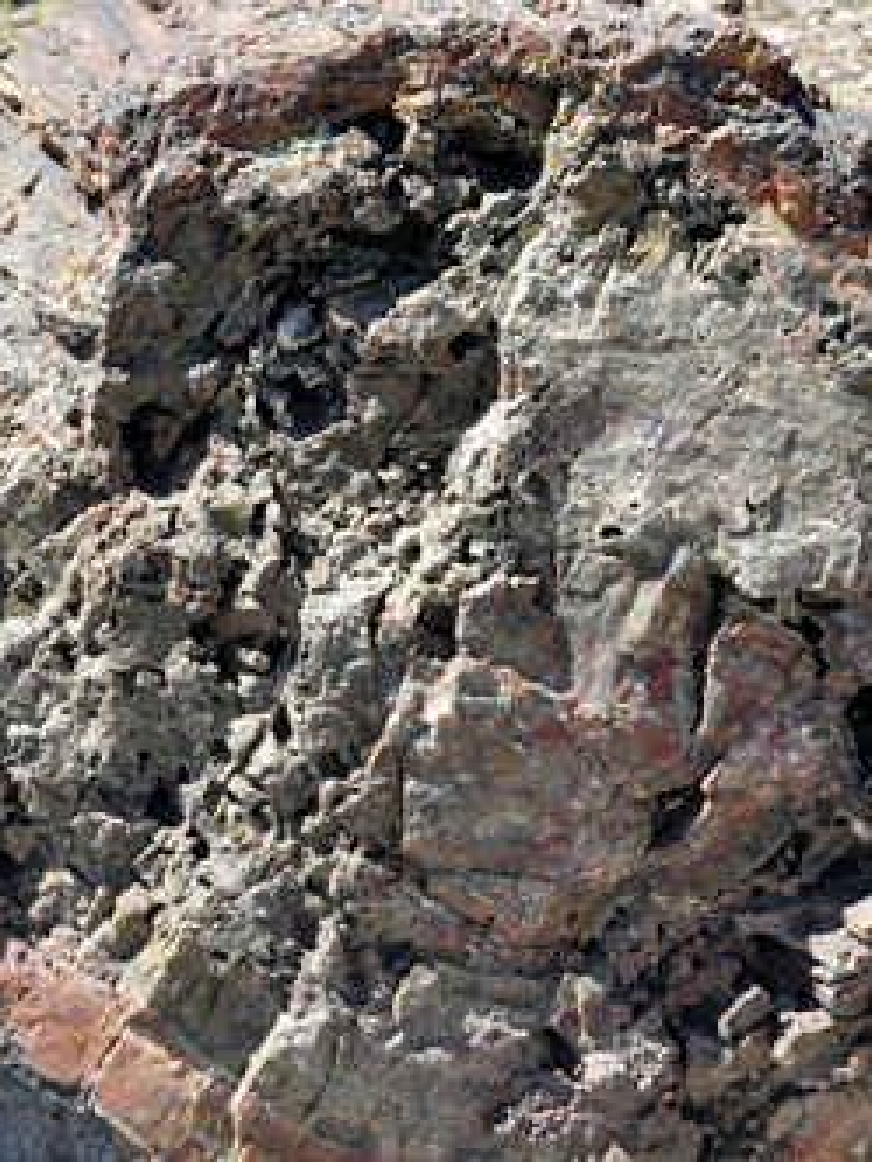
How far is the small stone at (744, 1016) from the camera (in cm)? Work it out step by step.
Edge pixels: (718, 1036), (769, 994)
True span ≈ 11.1 cm
Apparent span = √((769 − 718)² + (1036 − 994)²) = 66 px
Focal length ≈ 1580 px
Depth = focal length × true span ÷ apparent span = 1580 × 11.1 ÷ 66 = 265.7 cm
